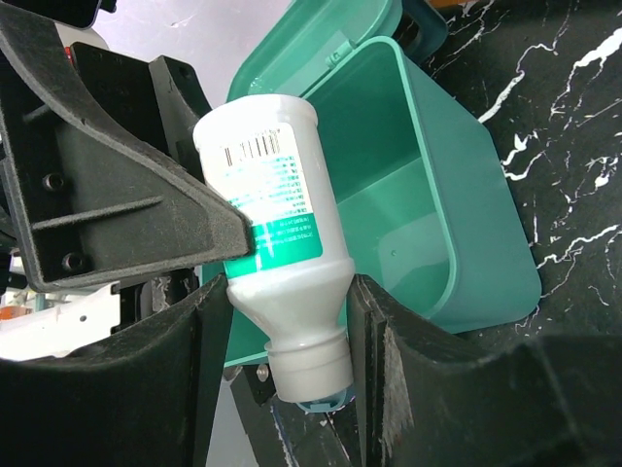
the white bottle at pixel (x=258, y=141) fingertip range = 6 cm
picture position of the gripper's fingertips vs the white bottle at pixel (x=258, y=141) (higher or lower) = lower
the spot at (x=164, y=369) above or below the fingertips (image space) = below
